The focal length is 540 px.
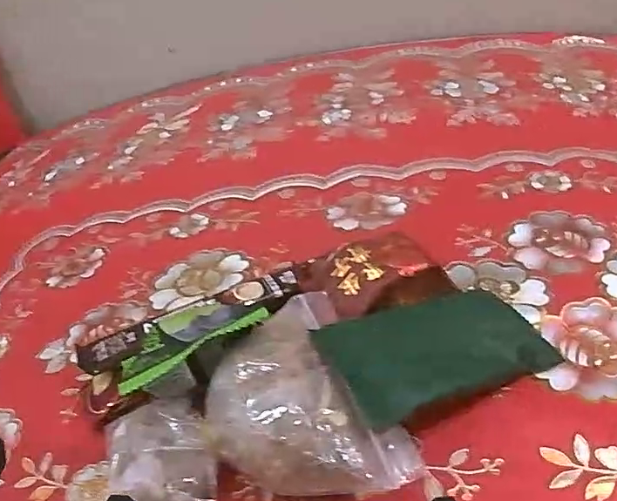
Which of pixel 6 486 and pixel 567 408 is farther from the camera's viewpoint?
pixel 6 486

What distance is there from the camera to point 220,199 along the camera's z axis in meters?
0.375

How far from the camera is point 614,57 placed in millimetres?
477

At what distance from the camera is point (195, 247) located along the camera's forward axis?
0.332 metres

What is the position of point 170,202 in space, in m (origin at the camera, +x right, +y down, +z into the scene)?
(-0.101, -0.038, 0.391)

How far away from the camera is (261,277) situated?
27.3cm

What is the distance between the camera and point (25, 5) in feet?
1.978

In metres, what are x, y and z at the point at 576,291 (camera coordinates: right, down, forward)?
(0.128, 0.014, 0.234)

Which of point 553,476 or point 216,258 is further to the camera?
point 216,258

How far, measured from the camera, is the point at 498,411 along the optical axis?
0.193m

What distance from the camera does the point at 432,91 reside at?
17.99 inches

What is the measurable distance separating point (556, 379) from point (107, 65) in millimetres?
656

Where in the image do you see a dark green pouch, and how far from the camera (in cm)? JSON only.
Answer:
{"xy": [430, 353], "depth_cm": 19.9}

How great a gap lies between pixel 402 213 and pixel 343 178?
2.50 inches

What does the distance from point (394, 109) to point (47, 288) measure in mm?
305

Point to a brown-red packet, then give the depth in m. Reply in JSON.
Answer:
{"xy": [374, 273], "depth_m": 0.235}

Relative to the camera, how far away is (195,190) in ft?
1.303

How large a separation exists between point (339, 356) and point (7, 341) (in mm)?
232

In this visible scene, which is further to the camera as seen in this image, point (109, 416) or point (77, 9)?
point (77, 9)
